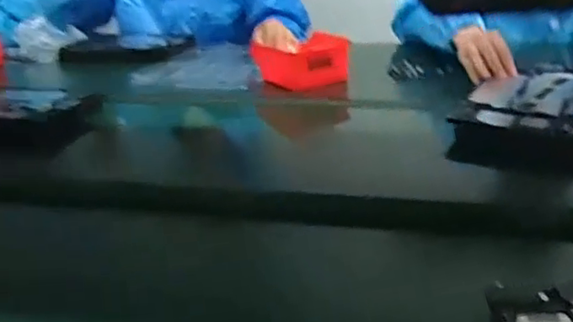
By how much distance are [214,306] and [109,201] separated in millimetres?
204

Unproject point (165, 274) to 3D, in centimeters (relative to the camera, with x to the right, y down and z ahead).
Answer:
(-16.1, 15.1, 81.1)

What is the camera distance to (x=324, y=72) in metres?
0.954

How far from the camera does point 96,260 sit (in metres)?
0.768

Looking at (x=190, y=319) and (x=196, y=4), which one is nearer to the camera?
(x=190, y=319)

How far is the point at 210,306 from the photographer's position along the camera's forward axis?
836 mm

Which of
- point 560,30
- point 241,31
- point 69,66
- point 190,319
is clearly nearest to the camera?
point 190,319

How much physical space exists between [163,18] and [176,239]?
764 millimetres

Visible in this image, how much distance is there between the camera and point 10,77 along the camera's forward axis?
1277 millimetres

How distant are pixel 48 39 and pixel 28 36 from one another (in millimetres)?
45

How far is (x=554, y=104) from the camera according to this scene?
0.779m

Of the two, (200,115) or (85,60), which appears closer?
(85,60)

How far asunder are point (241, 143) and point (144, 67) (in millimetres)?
327

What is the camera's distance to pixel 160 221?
32.02 inches

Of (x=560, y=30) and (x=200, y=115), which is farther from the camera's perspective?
(x=200, y=115)

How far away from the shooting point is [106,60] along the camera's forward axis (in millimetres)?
1276

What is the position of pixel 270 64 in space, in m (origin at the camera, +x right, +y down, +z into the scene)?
(-0.027, -0.157, 0.989)

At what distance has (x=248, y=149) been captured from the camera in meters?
1.486

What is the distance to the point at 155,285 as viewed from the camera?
0.803 m

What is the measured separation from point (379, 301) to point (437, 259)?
0.258 ft

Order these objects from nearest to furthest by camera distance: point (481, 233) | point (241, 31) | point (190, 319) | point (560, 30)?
point (481, 233) → point (190, 319) → point (560, 30) → point (241, 31)

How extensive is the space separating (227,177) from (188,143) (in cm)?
13.8

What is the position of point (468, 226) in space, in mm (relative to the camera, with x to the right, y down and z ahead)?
(189, 68, 632)
